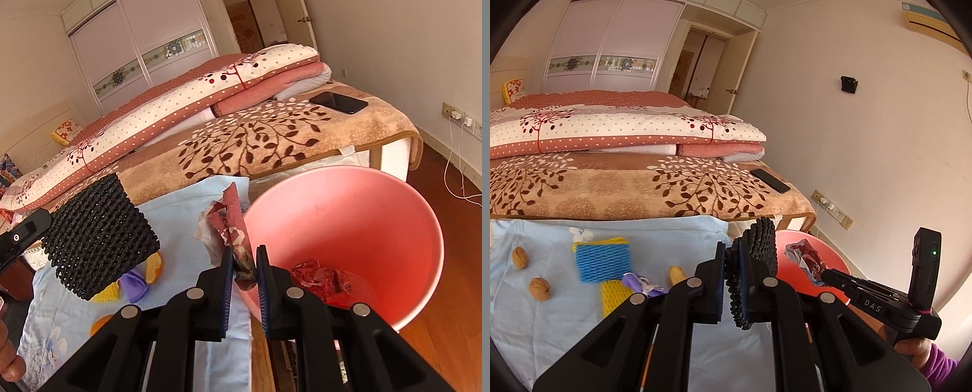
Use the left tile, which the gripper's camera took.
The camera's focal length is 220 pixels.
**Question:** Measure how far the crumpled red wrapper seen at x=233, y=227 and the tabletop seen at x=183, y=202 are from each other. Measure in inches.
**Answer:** They're about 9.7 inches apart.

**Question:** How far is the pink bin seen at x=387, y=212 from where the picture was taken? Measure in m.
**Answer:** Looks like 0.234 meters.

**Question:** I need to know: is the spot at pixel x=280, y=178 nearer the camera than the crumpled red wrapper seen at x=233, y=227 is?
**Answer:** No

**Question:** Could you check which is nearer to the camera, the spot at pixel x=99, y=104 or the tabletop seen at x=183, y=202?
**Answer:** Closer: the tabletop seen at x=183, y=202

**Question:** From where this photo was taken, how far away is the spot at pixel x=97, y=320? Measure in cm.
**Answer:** Roughly 21.0 centimeters.

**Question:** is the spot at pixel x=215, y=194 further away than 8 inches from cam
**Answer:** Yes

